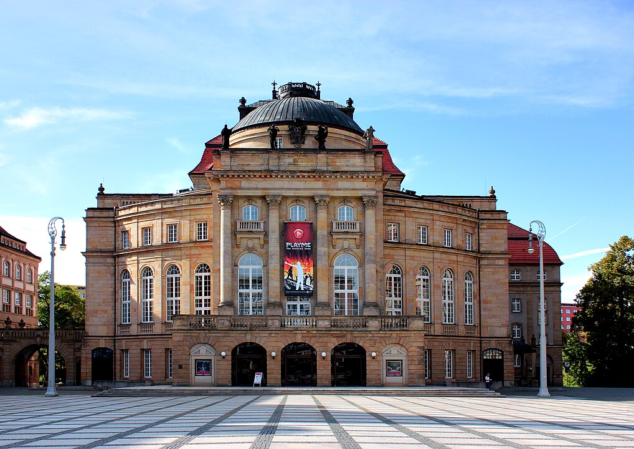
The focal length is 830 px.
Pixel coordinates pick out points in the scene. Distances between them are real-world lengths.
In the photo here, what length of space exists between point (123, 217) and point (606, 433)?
6110cm

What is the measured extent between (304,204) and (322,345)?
12297 millimetres

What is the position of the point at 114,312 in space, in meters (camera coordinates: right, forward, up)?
(-18.98, 78.12, -8.22)

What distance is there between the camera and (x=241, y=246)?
6819cm

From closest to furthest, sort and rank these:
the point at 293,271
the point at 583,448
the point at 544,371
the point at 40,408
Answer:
the point at 583,448
the point at 40,408
the point at 544,371
the point at 293,271

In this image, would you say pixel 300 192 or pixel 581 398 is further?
pixel 300 192

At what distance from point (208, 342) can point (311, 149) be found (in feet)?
58.4

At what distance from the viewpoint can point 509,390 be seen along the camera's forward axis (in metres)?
73.0

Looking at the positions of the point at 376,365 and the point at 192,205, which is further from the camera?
the point at 192,205

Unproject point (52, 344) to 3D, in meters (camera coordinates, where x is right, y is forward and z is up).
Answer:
(-19.18, 60.22, -8.68)

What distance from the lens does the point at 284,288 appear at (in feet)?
220

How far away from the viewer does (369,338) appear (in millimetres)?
63062

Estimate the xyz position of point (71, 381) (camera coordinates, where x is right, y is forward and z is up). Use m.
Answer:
(-23.16, 78.62, -14.80)

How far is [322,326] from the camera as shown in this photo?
63.1m

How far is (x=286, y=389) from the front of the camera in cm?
5756

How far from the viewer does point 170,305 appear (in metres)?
74.8

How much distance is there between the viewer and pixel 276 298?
66688mm

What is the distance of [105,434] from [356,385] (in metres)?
40.9

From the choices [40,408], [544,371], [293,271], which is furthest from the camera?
[293,271]

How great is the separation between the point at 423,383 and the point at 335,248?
13204 mm

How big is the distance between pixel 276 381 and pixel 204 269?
15536mm

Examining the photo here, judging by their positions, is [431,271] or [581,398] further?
[431,271]

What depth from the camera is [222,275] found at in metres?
67.3
